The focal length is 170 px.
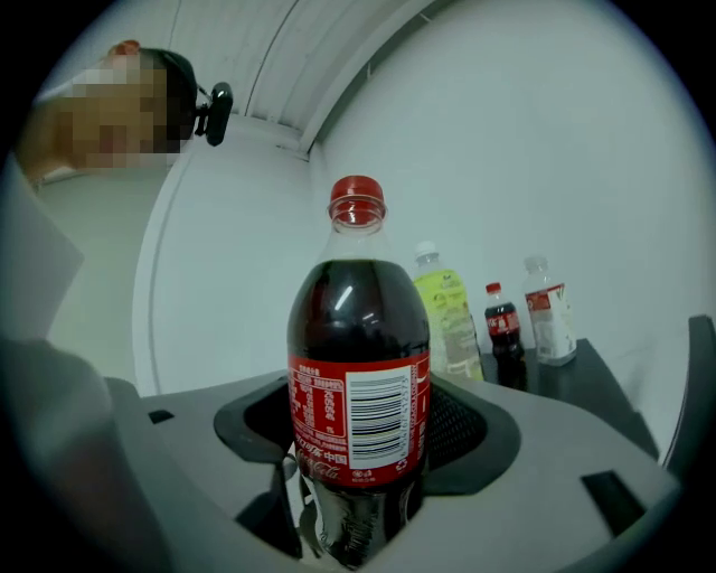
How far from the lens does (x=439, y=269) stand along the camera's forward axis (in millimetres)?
189

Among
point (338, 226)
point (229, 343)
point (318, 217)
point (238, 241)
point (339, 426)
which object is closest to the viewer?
point (339, 426)

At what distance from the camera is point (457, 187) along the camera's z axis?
1.430ft

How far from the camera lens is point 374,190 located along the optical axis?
0.311 feet

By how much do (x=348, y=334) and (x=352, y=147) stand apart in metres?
1.175

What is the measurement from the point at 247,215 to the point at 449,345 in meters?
1.135

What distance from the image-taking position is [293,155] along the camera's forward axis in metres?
1.181

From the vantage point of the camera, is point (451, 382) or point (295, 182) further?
point (295, 182)

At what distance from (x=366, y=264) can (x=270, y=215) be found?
1.106 meters

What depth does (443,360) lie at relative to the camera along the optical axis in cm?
16.3

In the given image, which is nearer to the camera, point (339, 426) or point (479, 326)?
point (339, 426)

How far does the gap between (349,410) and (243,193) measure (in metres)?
1.261

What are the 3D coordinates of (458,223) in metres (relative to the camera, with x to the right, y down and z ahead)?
(0.289, -0.189, 0.447)

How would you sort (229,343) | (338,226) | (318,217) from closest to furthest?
(338,226)
(229,343)
(318,217)

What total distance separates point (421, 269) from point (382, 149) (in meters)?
0.784

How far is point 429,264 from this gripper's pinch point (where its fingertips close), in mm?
151

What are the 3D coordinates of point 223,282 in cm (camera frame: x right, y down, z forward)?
(-67.2, -2.0, 69.7)

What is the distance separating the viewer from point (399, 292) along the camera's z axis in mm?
85

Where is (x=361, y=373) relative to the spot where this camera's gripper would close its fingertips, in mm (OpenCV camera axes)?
(7, -18, -42)

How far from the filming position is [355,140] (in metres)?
0.839

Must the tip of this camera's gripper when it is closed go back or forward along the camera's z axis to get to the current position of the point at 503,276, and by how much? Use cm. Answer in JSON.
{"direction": "forward", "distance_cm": 25.0}

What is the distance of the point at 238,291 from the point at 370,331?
0.896 m

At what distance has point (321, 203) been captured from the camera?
1049 mm

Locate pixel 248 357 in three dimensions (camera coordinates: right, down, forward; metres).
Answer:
(-0.521, 0.330, 0.674)

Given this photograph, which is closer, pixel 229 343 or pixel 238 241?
pixel 229 343

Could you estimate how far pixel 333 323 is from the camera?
0.234ft

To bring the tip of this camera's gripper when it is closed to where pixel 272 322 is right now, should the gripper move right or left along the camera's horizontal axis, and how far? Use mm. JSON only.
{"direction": "left", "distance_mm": 434}
